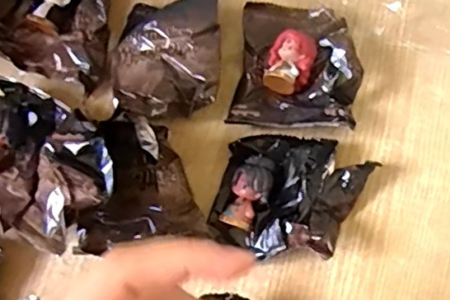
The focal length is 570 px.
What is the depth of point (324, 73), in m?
0.348
